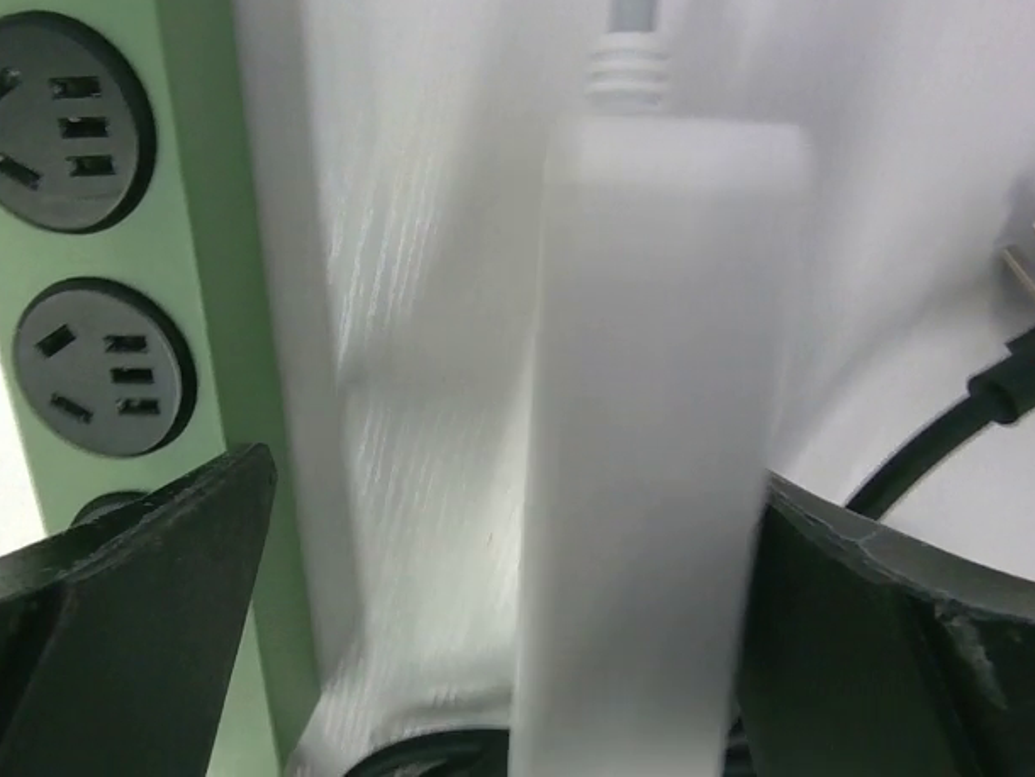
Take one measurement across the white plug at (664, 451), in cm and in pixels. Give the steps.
Real size ≈ 3.5 cm
Opposite edges: (531, 442), (764, 458)
Size in pixels = √((764 - 531)² + (458 - 442)²) = 234 px
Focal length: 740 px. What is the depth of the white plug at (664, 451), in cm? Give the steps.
Distance = focal length · real size / size in pixels = 740 · 3.5 / 234 = 11.1 cm
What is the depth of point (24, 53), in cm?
12.2
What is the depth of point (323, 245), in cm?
16.3
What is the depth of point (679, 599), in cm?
11.1
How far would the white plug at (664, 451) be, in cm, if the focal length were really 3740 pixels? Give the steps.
Distance = focal length · real size / size in pixels = 3740 · 3.5 / 234 = 55.9 cm
